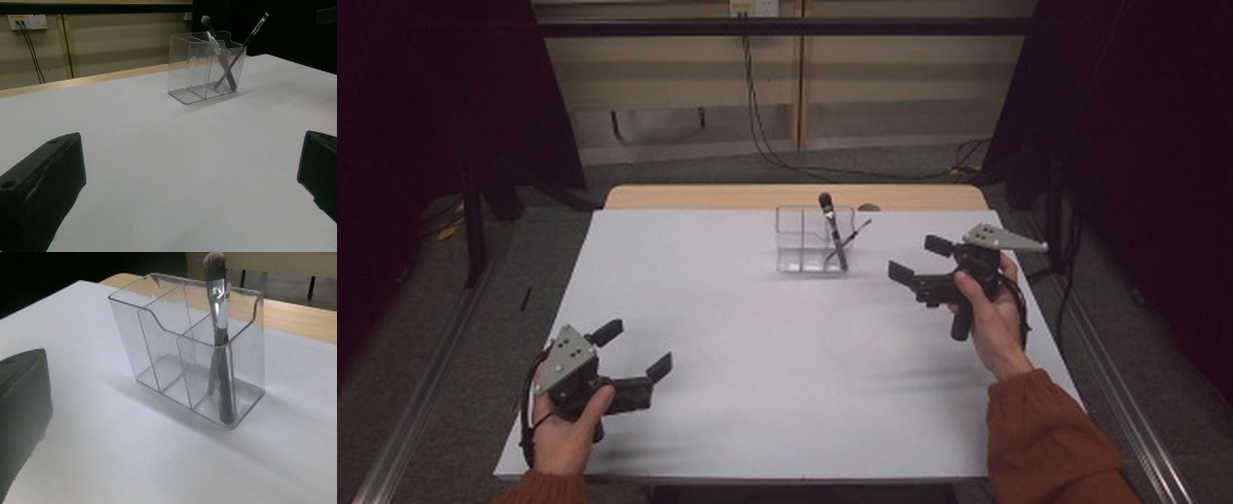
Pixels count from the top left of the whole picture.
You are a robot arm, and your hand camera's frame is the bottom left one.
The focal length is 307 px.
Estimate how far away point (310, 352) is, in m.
0.31
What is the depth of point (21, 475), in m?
0.25
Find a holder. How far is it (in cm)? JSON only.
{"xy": [189, 347], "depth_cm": 22.9}
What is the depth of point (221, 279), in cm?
25.0
